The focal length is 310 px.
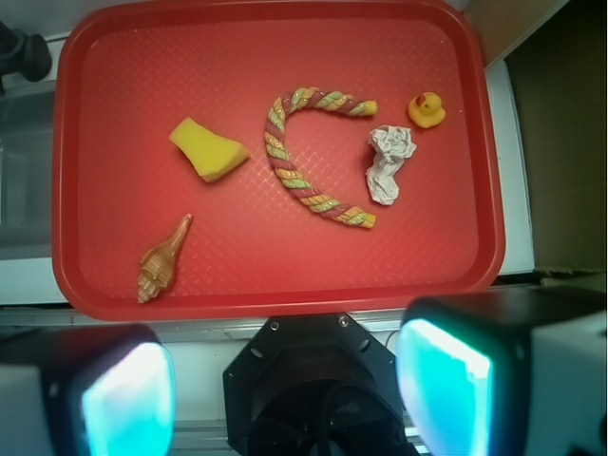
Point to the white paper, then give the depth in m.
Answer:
(389, 163), 0.274 m

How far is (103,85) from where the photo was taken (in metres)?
0.294

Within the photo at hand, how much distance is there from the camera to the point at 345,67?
30.1cm

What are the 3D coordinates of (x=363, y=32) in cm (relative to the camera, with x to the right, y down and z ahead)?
(7.5, -20.0, 30.4)

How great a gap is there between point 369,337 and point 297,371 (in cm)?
8.3

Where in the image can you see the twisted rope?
[276,150]

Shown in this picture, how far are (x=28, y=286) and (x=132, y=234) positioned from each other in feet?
0.387

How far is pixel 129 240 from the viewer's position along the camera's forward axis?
28.6cm

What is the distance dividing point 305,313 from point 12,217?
300 millimetres

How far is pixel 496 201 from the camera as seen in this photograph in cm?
28.1

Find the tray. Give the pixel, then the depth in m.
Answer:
(66, 190), 0.281 m

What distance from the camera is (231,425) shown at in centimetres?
25.7

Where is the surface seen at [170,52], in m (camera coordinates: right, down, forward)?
(-0.116, -0.177, 0.297)

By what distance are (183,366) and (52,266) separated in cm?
15.0

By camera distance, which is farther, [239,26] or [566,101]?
[239,26]

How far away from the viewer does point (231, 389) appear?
26.3 centimetres

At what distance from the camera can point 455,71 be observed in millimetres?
303

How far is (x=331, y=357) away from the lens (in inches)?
9.41
